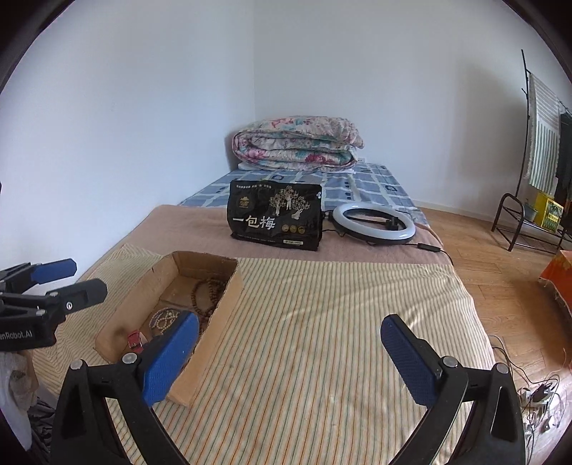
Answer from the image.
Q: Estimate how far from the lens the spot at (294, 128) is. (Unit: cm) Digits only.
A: 107.5
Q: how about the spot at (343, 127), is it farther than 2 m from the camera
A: No.
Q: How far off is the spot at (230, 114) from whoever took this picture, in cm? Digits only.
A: 115.0
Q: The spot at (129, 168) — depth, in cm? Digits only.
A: 57.4
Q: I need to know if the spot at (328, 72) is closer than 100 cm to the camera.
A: No.
